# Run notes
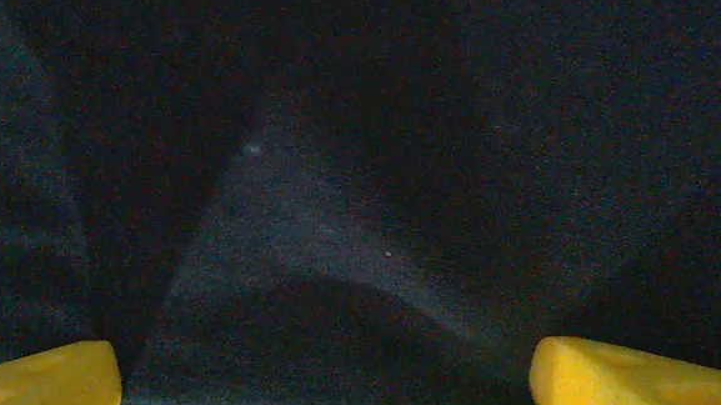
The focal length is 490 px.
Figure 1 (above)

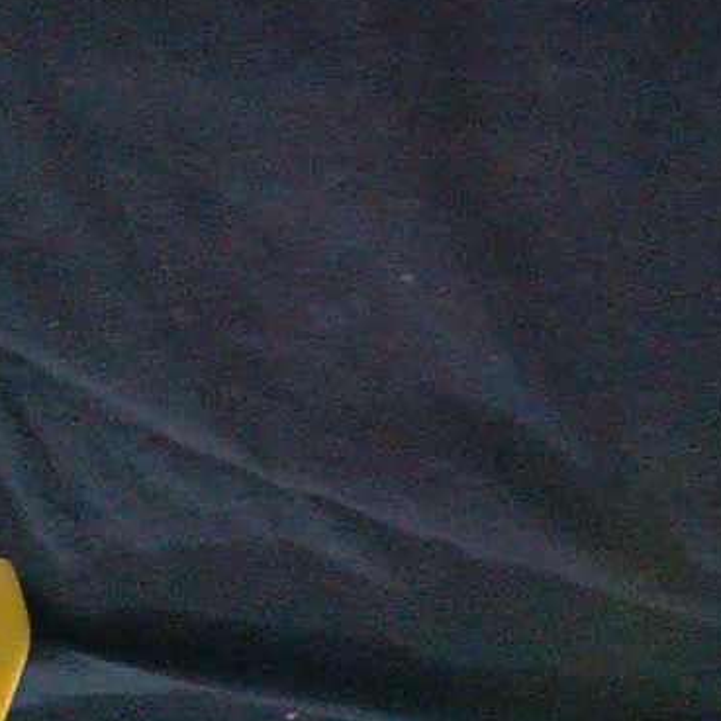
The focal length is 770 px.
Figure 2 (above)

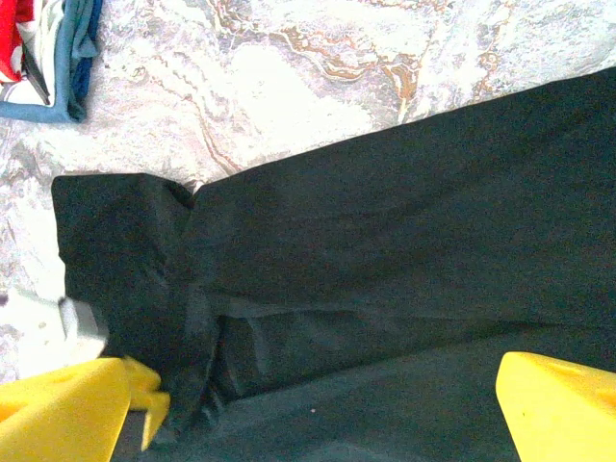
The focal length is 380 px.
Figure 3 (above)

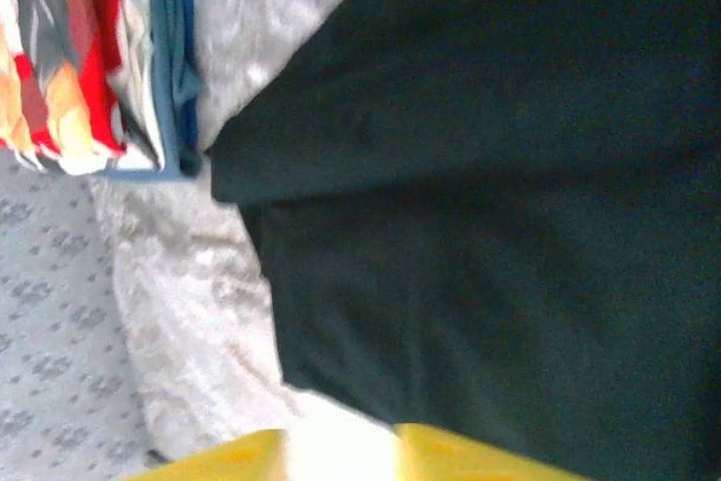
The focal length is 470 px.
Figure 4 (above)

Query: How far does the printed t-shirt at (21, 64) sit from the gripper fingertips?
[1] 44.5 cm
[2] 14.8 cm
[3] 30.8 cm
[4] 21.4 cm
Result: 1
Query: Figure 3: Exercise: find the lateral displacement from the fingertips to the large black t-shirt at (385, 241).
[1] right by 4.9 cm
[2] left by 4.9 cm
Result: 1
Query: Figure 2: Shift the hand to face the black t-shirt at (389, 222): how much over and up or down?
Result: left by 0.1 cm; up by 1.7 cm
